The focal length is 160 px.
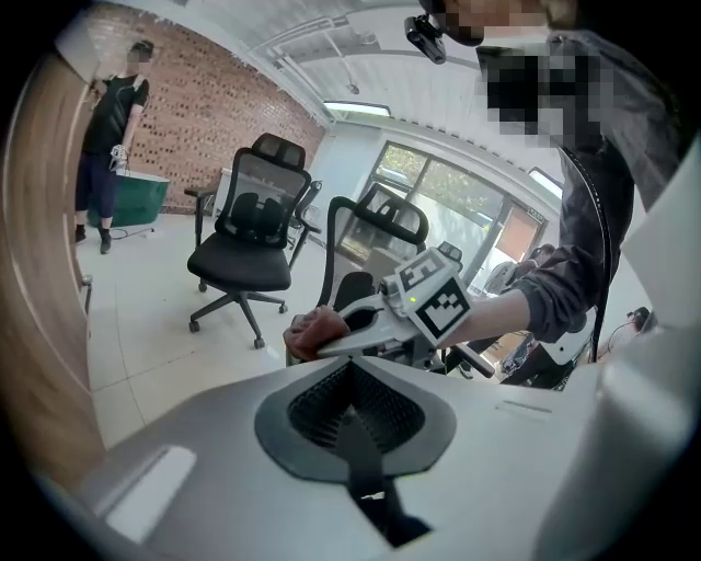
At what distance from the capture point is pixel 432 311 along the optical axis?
149 mm

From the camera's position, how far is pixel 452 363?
51.1 centimetres

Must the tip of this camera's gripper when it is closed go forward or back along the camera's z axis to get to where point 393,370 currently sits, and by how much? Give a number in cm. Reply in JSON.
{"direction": "back", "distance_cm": 2.2}

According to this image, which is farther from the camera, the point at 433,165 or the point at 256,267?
the point at 433,165

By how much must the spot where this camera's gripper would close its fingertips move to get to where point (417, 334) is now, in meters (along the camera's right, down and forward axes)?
(0.063, 0.008, 0.049)

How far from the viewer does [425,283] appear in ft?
0.507

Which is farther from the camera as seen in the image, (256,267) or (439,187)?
(439,187)

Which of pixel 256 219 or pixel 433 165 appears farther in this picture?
pixel 433 165

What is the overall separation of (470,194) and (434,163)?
3.064ft

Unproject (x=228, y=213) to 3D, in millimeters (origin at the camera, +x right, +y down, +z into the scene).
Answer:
(-752, -388, 852)

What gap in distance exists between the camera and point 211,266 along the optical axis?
59.7cm

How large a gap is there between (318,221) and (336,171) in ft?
3.888

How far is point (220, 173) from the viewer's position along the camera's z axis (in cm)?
198.9

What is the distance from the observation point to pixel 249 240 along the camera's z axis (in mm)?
982

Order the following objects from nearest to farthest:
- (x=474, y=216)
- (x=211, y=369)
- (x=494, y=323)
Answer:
(x=494, y=323) < (x=211, y=369) < (x=474, y=216)

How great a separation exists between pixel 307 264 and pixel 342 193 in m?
1.881

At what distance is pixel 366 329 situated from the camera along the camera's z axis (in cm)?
19.5

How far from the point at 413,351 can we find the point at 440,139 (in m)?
3.564

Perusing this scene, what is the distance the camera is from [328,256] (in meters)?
0.579

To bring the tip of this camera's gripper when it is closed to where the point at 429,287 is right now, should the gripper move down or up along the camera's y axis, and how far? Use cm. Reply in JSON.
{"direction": "up", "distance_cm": 4.2}

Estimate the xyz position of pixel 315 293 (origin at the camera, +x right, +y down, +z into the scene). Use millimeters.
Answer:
(-358, 186, 1724)

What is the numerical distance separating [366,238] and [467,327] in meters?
0.521

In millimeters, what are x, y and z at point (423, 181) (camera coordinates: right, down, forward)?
(1465, -1880, 2864)

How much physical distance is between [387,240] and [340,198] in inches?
10.36

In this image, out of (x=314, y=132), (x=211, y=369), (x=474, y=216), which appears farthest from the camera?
(x=314, y=132)

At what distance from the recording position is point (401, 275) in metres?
0.201

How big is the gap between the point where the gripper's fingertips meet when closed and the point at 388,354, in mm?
91
